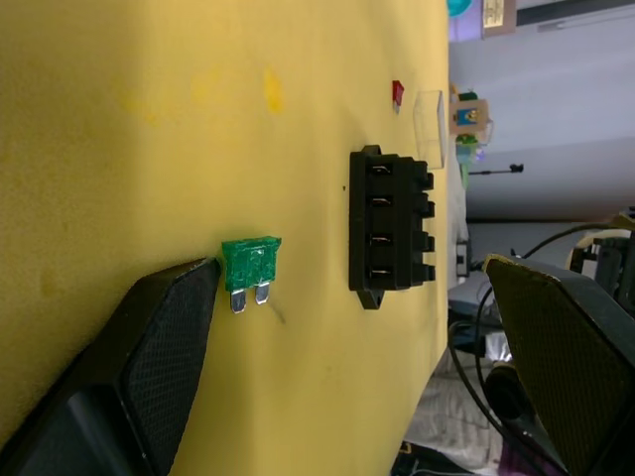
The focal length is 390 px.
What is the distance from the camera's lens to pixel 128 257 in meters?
0.075

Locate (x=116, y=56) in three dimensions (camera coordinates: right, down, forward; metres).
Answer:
(-0.039, -0.034, 0.074)

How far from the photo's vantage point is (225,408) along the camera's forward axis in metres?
0.101

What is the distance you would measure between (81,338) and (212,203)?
0.144 feet

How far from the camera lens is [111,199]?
0.237 ft

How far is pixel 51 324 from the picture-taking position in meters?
0.062

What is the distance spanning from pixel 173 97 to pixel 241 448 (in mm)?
94

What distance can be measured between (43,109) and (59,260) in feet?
0.080

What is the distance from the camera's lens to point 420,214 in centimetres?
17.9

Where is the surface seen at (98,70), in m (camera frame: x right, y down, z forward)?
(-0.040, -0.030, 0.070)

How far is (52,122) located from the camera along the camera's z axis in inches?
2.46

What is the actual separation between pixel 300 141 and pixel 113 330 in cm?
9.8

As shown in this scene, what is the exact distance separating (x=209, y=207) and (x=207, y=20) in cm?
4.7

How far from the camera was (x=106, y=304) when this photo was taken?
0.232ft

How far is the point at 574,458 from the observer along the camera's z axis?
0.067m

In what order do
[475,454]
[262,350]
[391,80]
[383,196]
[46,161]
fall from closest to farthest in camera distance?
[46,161]
[262,350]
[383,196]
[391,80]
[475,454]

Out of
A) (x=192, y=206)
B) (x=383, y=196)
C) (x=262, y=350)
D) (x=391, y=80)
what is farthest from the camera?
(x=391, y=80)

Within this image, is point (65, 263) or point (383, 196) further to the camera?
point (383, 196)

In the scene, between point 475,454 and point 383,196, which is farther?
point 475,454

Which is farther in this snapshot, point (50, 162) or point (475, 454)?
point (475, 454)

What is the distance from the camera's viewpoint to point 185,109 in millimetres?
90

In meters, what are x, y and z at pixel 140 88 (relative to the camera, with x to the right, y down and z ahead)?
(-0.036, -0.030, 0.079)

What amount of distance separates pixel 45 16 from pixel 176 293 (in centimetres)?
5.0
